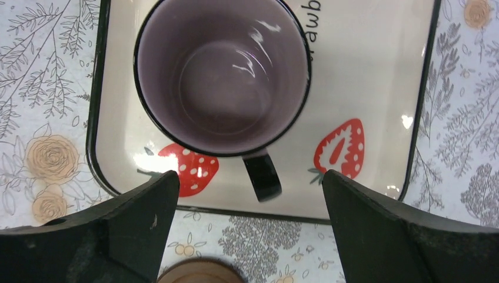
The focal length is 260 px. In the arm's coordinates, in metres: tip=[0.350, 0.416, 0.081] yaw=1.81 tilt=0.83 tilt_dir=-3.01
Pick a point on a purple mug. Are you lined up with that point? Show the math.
Purple mug: at (222, 66)
Spot straight below the gripper: (250, 175)
Gap right in the picture ≈ -0.016 m
Gap up in the picture ≈ 0.079 m
Picture right, in the arm's axes = (cos(yaw), sin(yaw)) = (cos(1.81), sin(1.81)) = (-0.237, 0.972)
Picture up, in the arm's axes = (-sin(yaw), cos(yaw)) = (-0.972, -0.237)
Move = gap right × picture right + gap up × picture up = -0.016 × (-0.237, 0.972) + 0.079 × (-0.972, -0.237) = (-0.073, -0.034) m
Goal = tip + move = (0.350, 0.416) + (-0.073, -0.034) = (0.277, 0.382) m
Length of the move = √((-0.073)² + (-0.034)²) = 0.081 m
Lined up (within 0.02 m)? 0.081 ≥ 0.02, so no
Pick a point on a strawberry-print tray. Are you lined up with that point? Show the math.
Strawberry-print tray: at (369, 36)
Spot straight below the gripper: (250, 175)
Gap right in the picture ≈ 0.113 m
Gap up in the picture ≈ 0.108 m
Picture right, in the arm's axes = (cos(yaw), sin(yaw)) = (cos(1.81), sin(1.81)) = (-0.237, 0.972)
Picture up, in the arm's axes = (-sin(yaw), cos(yaw)) = (-0.972, -0.237)
Move = gap right × picture right + gap up × picture up = 0.113 × (-0.237, 0.972) + 0.108 × (-0.972, -0.237) = (-0.132, 0.084) m
Goal = tip + move = (0.350, 0.416) + (-0.132, 0.084) = (0.218, 0.500) m
Length of the move = √((-0.132)² + 0.084²) = 0.156 m
Lined up (within 0.02 m)? 0.156 ≥ 0.02, so no
